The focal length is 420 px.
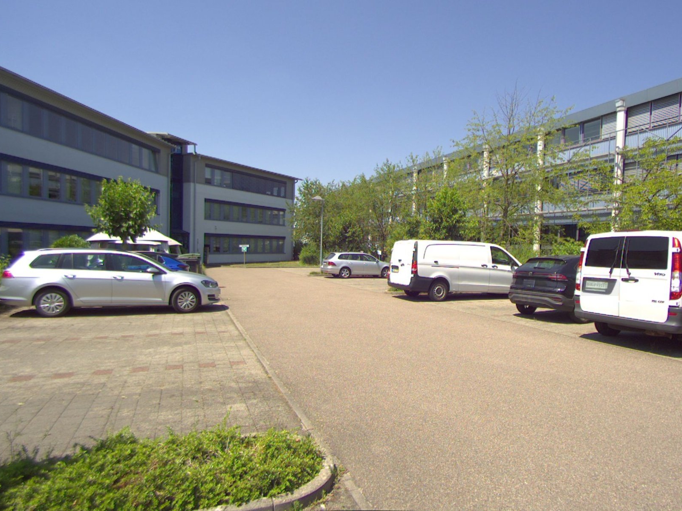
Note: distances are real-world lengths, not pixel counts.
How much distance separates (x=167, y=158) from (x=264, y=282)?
2345cm

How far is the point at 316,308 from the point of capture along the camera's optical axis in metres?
10.7

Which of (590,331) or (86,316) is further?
(86,316)

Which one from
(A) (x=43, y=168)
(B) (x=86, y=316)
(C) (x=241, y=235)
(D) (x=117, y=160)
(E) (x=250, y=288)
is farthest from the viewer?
(C) (x=241, y=235)

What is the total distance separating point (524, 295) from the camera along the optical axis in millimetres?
9416

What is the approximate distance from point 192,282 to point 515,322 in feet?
24.8

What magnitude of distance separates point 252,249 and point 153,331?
131 ft

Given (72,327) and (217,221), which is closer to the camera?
(72,327)

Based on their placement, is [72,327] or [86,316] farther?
[86,316]

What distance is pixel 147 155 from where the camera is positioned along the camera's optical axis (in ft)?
113

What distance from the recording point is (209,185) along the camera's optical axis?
41650 millimetres

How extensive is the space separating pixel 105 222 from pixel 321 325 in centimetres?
756

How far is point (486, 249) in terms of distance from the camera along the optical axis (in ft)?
45.0

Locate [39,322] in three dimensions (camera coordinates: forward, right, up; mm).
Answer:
(8381, -5739, -1229)

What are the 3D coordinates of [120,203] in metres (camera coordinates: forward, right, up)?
(12.15, -6.13, 1.40)

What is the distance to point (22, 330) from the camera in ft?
24.7

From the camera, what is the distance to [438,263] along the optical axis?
13.0m

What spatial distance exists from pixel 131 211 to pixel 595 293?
38.1 ft

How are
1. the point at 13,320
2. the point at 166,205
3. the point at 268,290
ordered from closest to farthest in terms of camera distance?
1. the point at 13,320
2. the point at 268,290
3. the point at 166,205

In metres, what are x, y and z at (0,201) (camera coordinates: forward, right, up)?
(21.83, -16.76, 2.56)

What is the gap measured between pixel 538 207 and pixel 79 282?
28488 millimetres

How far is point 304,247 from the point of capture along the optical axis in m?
47.9

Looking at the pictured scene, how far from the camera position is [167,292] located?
10450 millimetres
